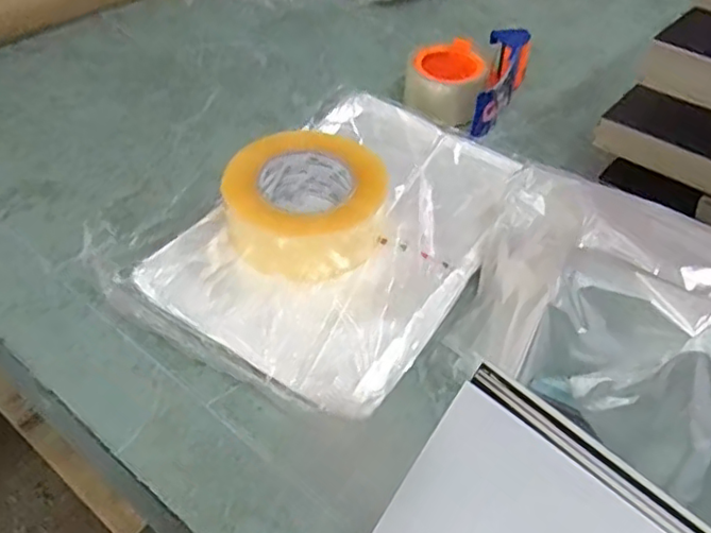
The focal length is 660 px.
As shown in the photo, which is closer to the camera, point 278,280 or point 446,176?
point 278,280

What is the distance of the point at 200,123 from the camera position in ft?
2.300

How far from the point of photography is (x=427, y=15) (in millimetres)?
896

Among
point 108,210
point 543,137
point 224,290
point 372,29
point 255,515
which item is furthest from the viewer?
point 372,29

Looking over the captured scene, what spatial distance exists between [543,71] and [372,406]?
0.529 meters

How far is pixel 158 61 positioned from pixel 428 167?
0.366m

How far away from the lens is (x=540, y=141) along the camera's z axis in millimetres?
705

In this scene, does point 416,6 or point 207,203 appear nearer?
point 207,203

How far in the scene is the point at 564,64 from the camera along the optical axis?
0.821m

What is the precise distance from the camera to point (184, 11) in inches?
34.14

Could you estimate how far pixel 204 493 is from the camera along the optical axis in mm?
427

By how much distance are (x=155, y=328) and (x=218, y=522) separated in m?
0.160

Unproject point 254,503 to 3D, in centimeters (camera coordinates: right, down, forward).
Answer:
(-6.4, 15.2, 42.2)

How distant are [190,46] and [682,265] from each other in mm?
630

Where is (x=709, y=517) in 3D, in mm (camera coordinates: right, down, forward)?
(212, 151, 385)

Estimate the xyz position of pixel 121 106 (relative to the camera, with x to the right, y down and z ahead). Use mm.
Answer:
(-250, -171, 714)

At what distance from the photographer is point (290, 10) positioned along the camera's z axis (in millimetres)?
841

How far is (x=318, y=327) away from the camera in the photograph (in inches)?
19.53

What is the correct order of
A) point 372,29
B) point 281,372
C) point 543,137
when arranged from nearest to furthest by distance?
point 281,372
point 543,137
point 372,29

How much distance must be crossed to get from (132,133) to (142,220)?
0.464 ft

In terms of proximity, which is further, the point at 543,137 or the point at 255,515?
the point at 543,137

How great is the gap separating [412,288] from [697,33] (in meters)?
0.309

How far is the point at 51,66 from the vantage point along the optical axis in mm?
764
